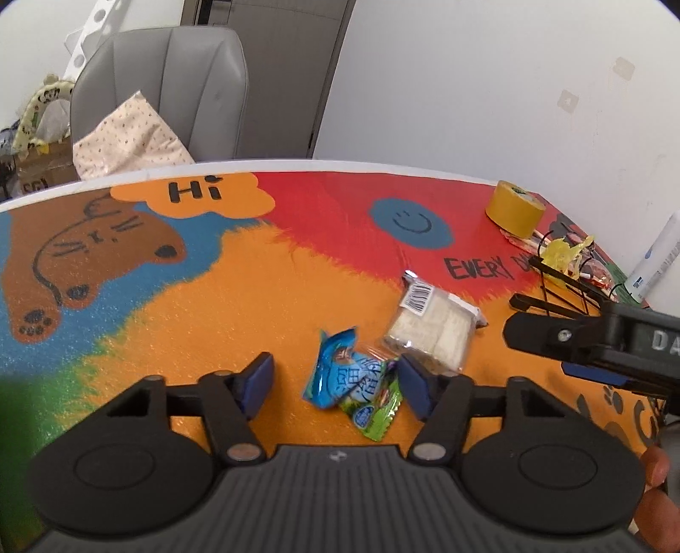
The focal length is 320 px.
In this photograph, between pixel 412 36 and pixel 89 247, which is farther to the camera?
pixel 412 36

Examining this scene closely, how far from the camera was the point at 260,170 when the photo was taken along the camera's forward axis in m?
0.330

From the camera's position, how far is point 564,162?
0.607m

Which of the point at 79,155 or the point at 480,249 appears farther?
the point at 79,155

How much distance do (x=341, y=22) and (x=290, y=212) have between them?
1.715 m

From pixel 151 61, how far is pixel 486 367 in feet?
3.028

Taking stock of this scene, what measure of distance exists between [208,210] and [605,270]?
0.551 meters

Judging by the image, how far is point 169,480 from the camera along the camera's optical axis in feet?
0.152

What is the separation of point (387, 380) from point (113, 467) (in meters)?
0.132

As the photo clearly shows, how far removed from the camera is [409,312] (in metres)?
0.194

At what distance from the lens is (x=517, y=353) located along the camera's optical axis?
224 millimetres

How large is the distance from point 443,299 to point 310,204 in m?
0.162

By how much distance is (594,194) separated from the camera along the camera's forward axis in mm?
549

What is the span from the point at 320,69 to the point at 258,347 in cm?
182.3

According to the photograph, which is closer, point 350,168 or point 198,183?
point 198,183

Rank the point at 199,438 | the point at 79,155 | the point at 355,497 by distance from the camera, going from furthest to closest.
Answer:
the point at 79,155
the point at 199,438
the point at 355,497

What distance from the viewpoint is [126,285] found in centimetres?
17.9

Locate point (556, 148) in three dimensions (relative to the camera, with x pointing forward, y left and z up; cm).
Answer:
(61.4, -56.3, 35.0)

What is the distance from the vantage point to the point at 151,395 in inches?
3.09

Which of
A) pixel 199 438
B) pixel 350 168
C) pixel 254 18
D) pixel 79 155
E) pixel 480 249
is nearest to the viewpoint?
pixel 199 438

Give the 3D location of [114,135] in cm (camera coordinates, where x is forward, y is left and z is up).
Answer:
(55.9, 53.2, 35.7)

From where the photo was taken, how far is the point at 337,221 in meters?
0.290

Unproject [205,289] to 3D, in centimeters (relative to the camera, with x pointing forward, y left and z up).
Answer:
(19.6, 8.6, -0.3)
